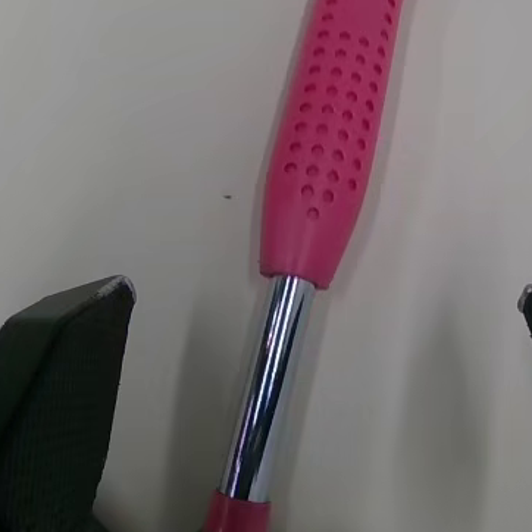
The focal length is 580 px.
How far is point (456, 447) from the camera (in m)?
0.123
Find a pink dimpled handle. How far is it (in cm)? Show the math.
Pixel: (326, 135)
Endpoints: (292, 76), (384, 97)
Apparent size = √((384 - 292)² + (97 - 76)²) = 94 px
Physical size ≈ 2.1 cm
Distance from the camera = focal length · physical size / apparent size = 580 · 2.1 / 94 = 13.0 cm
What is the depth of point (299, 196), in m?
0.121
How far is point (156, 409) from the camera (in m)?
0.121
